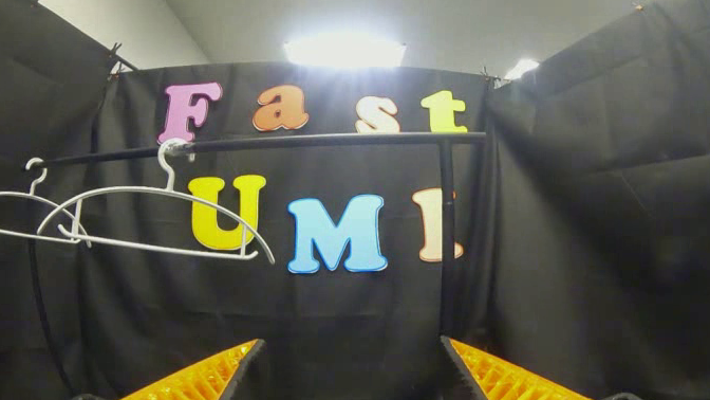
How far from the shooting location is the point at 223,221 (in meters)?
1.19

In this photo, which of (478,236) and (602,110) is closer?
(602,110)

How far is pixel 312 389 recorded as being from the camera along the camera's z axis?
1.02 metres

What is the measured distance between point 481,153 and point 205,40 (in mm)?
2705

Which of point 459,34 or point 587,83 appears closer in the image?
point 587,83

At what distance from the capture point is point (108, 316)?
1.00 m

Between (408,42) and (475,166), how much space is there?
2.09 metres

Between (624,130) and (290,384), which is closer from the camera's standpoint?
(624,130)

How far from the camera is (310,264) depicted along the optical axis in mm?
1152

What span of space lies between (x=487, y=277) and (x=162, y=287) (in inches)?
47.43

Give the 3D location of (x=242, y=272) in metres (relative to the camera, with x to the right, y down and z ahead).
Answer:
(-0.400, 0.292, 1.133)

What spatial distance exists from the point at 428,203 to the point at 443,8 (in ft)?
6.90

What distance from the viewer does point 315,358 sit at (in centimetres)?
105.5

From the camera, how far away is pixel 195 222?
117.6 centimetres

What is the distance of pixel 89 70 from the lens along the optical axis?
1061mm

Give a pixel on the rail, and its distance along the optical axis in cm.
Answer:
(310, 140), 45.9 cm

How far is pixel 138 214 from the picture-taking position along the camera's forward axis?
3.757 ft

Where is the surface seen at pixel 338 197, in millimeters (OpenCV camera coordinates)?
(-59, -11, 1222)
